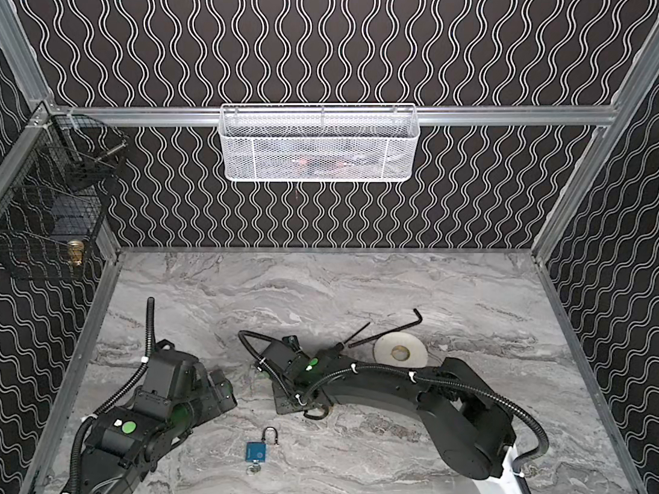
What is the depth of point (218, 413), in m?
0.698
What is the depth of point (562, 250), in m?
1.176
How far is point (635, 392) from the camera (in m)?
0.908
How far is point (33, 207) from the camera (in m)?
0.927
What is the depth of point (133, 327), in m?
1.065
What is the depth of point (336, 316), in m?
1.089
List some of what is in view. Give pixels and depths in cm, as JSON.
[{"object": "blue padlock", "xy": [255, 452], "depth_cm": 87.1}]
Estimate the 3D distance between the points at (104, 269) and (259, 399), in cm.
62.4
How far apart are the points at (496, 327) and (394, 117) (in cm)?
53.7
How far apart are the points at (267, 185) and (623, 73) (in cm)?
77.7
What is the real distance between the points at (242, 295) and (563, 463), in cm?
77.8
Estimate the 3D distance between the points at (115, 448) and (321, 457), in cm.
46.2
